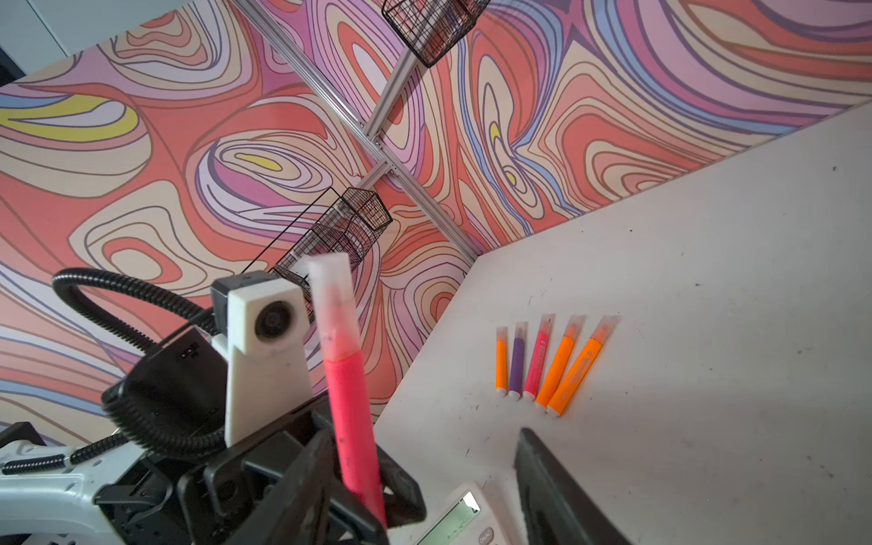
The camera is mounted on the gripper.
1. what's the side-to-side gap from the fingers to the pen cap at pixel (334, 303)
[millimetres] Return JSON. Count left as positive.
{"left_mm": 30}
2. For the fingertips to meet the pink pen at pixel (328, 267), what sideways, vertical and forward/back shift is required, in millimetres? Return JSON. Count left and up and forward as positive.
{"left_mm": 32, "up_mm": 38, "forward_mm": 40}
3. To grab the orange pen at pixel (592, 349), do I steer left or right? Return JSON.
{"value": "right"}
4. What is the depth gap between the gripper fingertips and the orange pen at pixel (592, 349), along the approach direction only, in millimetres? Return JSON.
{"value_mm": 222}
5. Along the approach direction, how far is the pen cap at pixel (334, 303) past the fingertips, in millimetres? Return JSON.
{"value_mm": 35}
